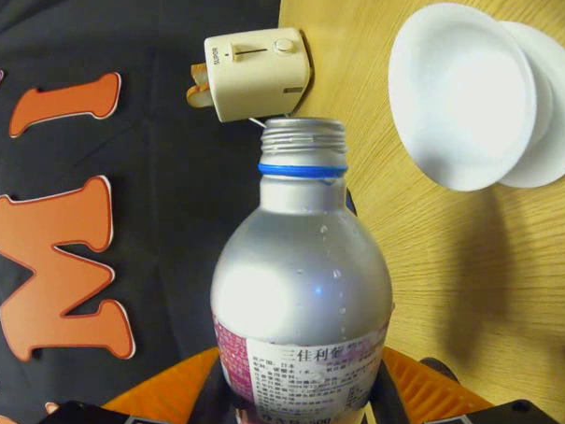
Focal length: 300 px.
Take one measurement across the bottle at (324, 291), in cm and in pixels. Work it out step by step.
Actual span ~ 5.6 cm
Endpoints: (212, 310), (390, 281)
Span in the image = sqrt((390 - 212)**2 + (310 - 281)**2) = 180 px
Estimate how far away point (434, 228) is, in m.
0.192
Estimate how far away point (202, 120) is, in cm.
56.8
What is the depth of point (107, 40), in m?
0.469
